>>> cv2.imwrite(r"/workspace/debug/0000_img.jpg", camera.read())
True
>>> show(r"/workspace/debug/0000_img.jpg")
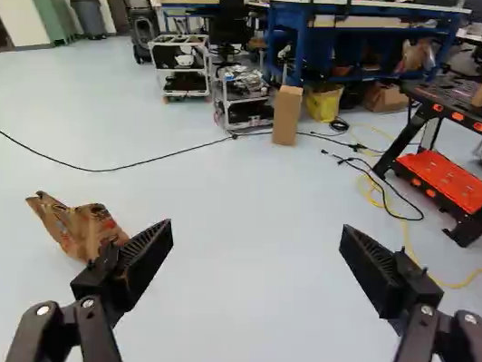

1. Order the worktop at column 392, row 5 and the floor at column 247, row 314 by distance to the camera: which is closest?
the floor
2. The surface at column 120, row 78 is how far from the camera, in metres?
approximately 3.47 meters
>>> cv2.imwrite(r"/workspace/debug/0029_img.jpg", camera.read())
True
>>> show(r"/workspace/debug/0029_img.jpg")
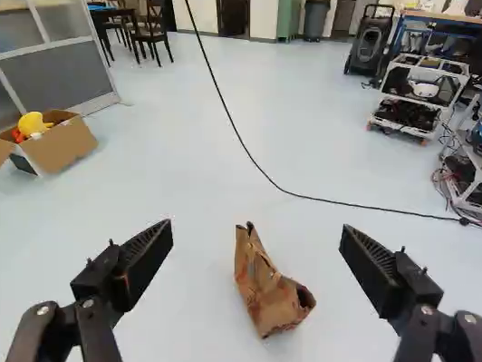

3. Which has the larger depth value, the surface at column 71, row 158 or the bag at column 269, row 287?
the surface at column 71, row 158
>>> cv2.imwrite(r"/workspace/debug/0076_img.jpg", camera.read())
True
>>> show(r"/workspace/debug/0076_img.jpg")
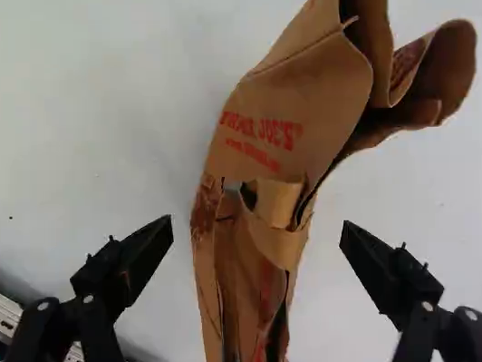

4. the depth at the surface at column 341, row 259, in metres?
approximately 0.54 meters
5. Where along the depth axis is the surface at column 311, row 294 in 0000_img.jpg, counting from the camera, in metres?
approximately 0.98 meters
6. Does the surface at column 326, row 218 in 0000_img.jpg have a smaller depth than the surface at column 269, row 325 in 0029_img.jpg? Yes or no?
no
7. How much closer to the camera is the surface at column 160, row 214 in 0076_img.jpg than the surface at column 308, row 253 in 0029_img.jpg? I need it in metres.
0.67 meters
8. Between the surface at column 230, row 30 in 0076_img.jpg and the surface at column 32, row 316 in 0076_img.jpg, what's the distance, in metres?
approximately 0.45 meters
